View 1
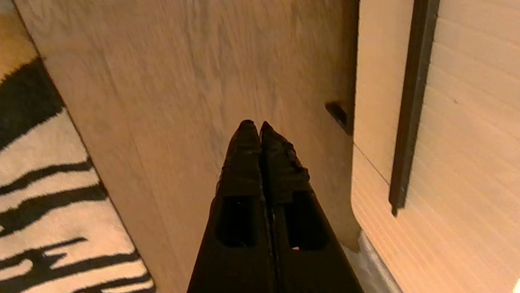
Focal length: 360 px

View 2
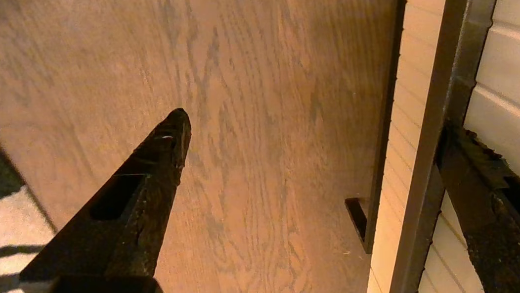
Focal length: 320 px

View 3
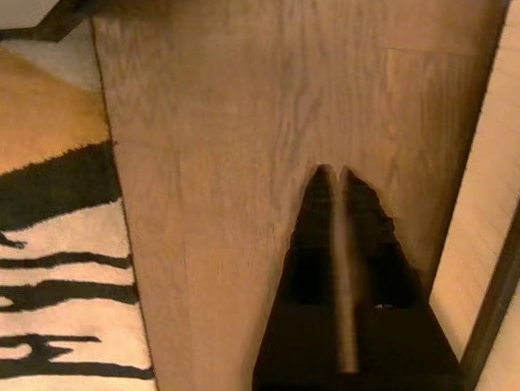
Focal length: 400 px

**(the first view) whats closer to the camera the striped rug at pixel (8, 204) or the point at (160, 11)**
point at (160, 11)

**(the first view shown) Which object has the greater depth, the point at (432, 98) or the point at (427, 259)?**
point at (427, 259)

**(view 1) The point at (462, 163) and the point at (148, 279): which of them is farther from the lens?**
point at (148, 279)

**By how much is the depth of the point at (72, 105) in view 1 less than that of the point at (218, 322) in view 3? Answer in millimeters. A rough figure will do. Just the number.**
147

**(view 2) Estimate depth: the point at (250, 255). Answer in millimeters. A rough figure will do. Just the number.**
550

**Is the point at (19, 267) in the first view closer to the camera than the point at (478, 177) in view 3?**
Nope.

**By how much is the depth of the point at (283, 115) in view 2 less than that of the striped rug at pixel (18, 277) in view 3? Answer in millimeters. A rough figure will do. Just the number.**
249

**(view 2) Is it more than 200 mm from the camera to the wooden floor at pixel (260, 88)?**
Yep.

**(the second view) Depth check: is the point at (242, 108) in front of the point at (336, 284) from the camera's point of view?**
Yep.

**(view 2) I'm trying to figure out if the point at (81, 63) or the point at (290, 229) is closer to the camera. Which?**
point at (81, 63)

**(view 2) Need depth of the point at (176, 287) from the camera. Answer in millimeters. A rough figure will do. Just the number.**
578

